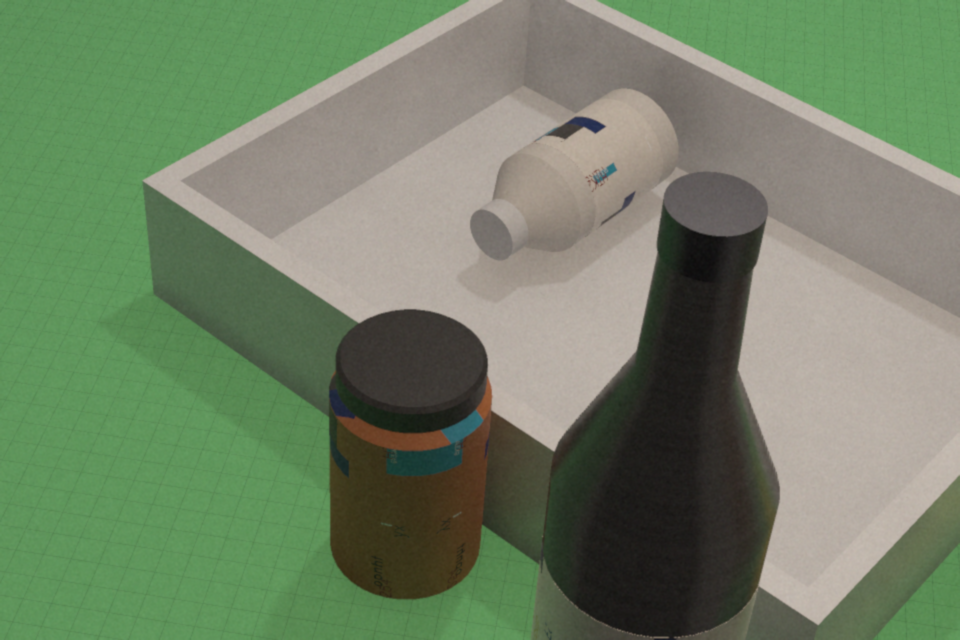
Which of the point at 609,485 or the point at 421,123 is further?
the point at 421,123

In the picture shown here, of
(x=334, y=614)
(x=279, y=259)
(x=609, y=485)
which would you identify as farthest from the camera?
(x=279, y=259)

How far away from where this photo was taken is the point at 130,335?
0.87 meters

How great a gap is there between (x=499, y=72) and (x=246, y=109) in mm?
154

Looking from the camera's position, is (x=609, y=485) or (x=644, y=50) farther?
(x=644, y=50)

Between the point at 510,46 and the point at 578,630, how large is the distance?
1.725ft

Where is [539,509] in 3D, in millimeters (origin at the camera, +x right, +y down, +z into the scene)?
(26, 84, 751)

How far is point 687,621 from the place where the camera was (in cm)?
55.4

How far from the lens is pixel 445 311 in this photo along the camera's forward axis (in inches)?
35.21

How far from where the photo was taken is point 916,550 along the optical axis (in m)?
0.73

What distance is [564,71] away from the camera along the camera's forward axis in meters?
1.02

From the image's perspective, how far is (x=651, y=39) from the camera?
0.97 metres

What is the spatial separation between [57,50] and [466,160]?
0.28 metres

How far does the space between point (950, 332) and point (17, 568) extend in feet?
1.61

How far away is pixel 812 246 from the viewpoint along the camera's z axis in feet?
3.12

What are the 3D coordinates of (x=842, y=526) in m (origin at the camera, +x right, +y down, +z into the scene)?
(0.170, 0.097, 0.796)

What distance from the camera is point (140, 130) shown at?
1.00m

